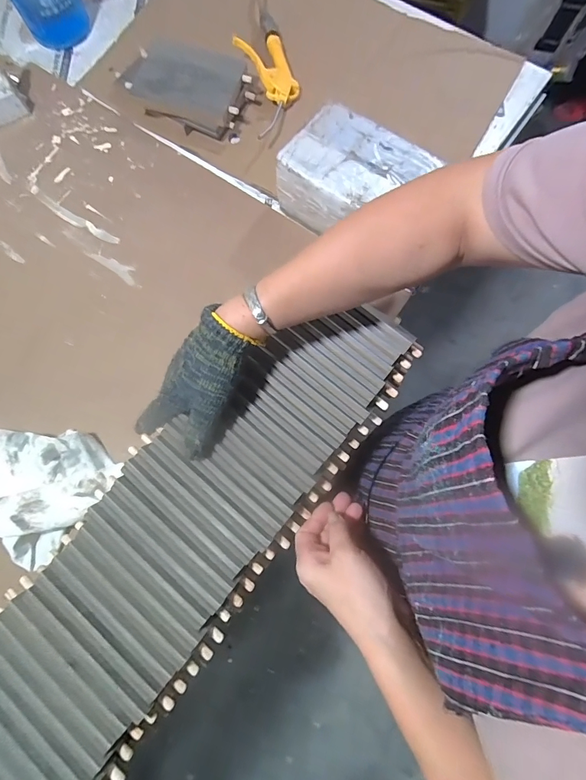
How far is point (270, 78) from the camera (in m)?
0.602
